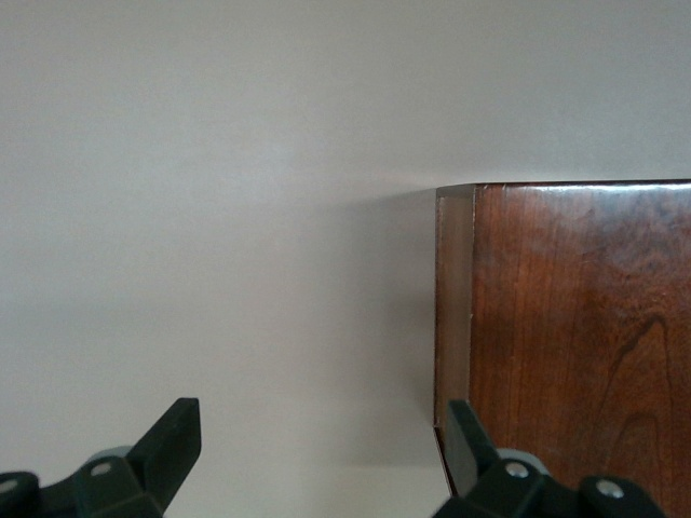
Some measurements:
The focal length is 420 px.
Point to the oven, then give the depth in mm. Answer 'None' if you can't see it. None
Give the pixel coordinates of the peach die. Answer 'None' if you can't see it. None
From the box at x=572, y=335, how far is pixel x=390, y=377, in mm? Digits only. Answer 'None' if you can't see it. 292
